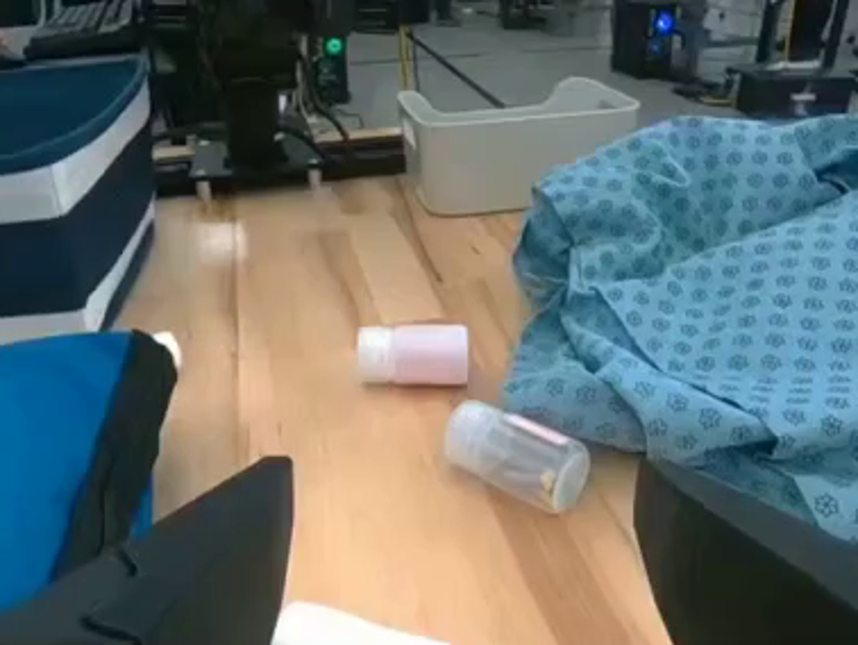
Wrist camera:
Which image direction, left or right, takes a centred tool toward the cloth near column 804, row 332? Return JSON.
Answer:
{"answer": "right"}
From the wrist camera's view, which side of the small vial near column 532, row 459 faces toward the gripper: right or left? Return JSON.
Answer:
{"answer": "left"}
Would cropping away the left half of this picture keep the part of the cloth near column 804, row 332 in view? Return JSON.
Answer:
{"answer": "yes"}
